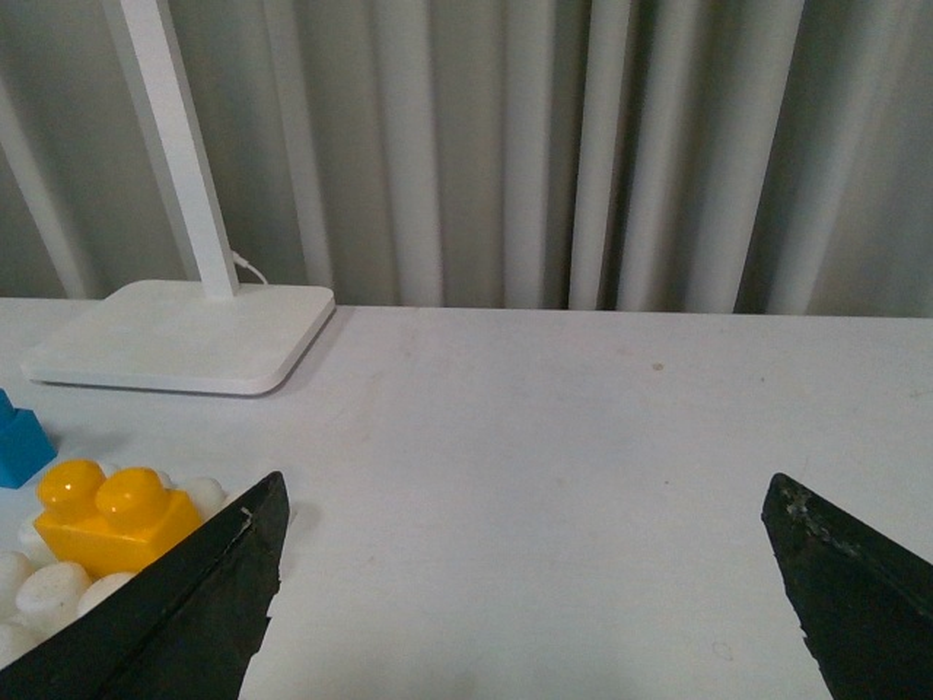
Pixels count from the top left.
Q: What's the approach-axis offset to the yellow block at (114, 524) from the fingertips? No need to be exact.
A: 11 centimetres
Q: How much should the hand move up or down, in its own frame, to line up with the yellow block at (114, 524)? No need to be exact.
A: 12 centimetres down
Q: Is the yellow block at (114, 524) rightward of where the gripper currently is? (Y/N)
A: N
